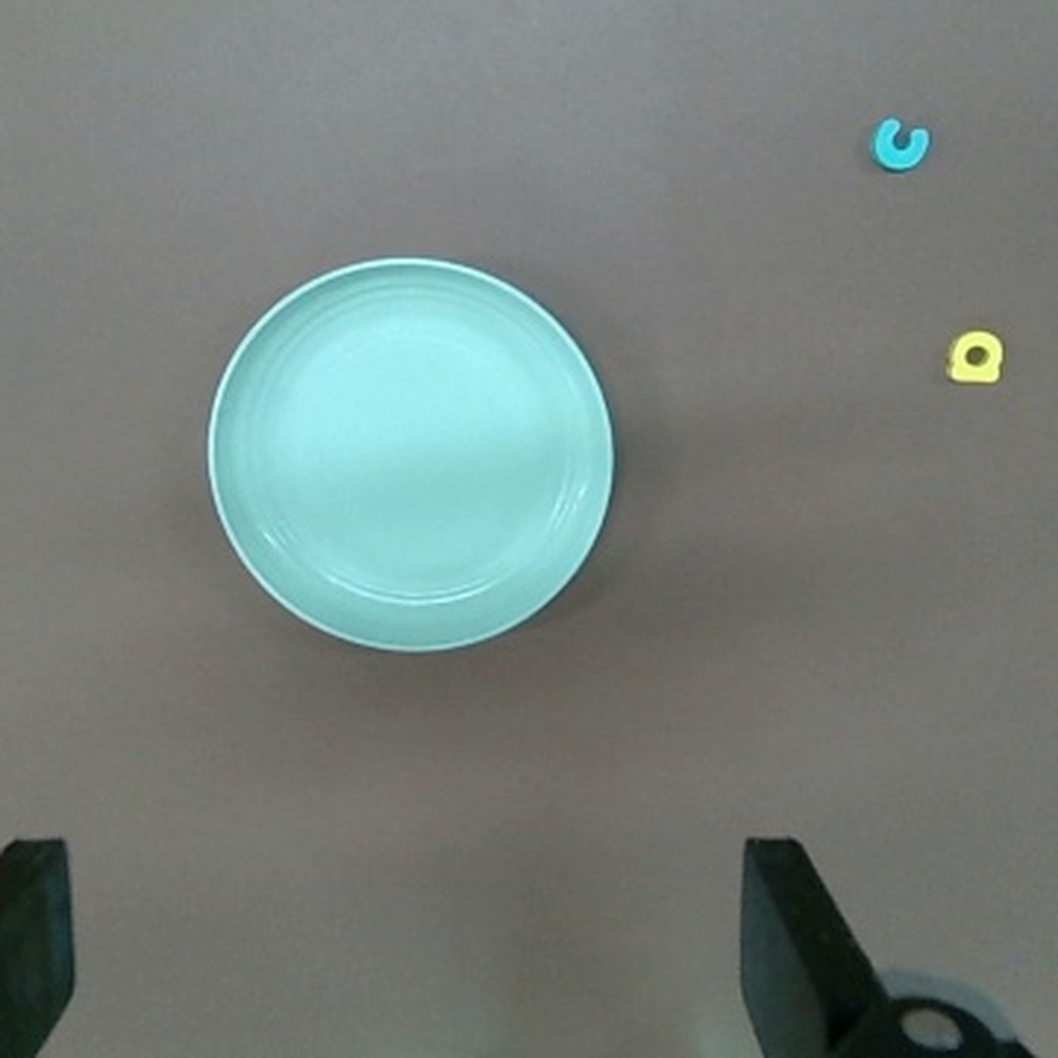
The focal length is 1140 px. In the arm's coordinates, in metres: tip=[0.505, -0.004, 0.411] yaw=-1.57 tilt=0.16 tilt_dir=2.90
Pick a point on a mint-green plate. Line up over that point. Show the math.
Mint-green plate: at (409, 421)
Spot straight below the gripper: (492, 357)
Error right in the image ~ -0.042 m
Error up in the image ~ -0.032 m
Image right, in the arm's axes = (cos(yaw), sin(yaw)) = (cos(-1.57), sin(-1.57)) = (0.001, -1.000)
Image up, in the arm's axes = (-sin(yaw), cos(yaw)) = (1.000, 0.001)
Move = error right * image right + error up * image up = -0.042 * (0.001, -1.000) + (-0.032) * (1.000, 0.001) = (-0.032, 0.042) m
New position = tip + move = (0.505, -0.004) + (-0.032, 0.042) = (0.473, 0.038) m
Distance to move = sqrt((-0.032)**2 + 0.042**2) = 0.053 m
Already lined up (within 0.02 m)? 0.053 >= 0.02, so no
